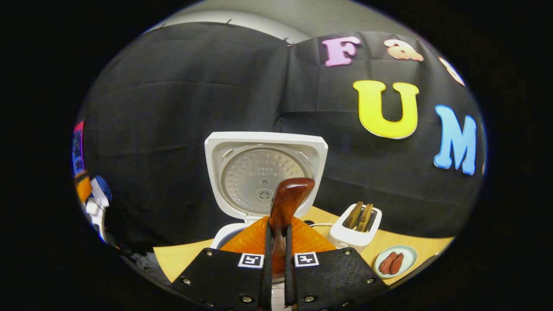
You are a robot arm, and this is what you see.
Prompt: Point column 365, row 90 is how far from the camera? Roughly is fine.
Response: approx. 53 centimeters

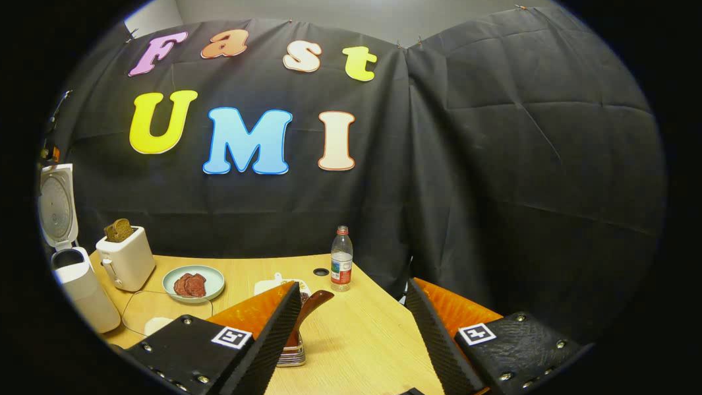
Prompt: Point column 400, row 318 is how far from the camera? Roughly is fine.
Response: approx. 43 centimeters

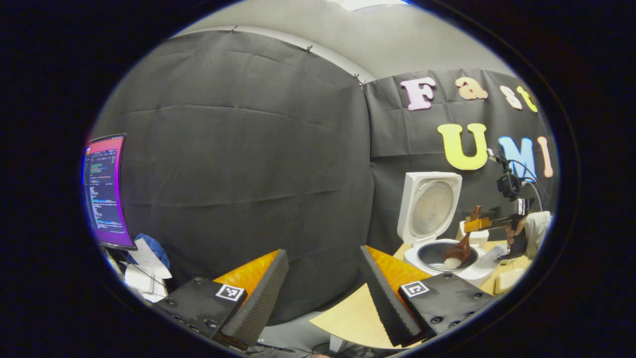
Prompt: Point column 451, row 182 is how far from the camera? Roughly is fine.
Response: approx. 40 centimeters

